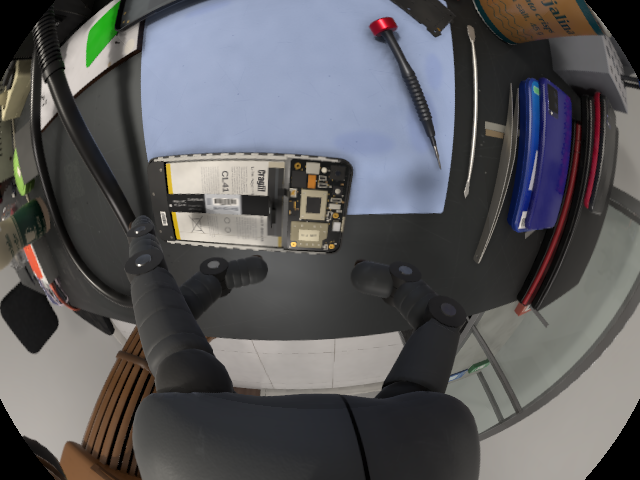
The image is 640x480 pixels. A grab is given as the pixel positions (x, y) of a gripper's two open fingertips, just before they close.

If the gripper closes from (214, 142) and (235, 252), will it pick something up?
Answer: Yes

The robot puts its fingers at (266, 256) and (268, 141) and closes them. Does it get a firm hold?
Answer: Yes

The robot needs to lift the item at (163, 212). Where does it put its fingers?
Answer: [[238, 140], [242, 254]]

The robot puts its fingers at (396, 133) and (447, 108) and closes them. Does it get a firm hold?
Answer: Yes

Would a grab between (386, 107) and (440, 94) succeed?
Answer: Yes

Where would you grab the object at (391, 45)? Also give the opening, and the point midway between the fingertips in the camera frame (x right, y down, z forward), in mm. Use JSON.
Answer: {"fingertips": [[395, 104], [430, 90]], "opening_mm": 32, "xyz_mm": [64, -98, 115]}

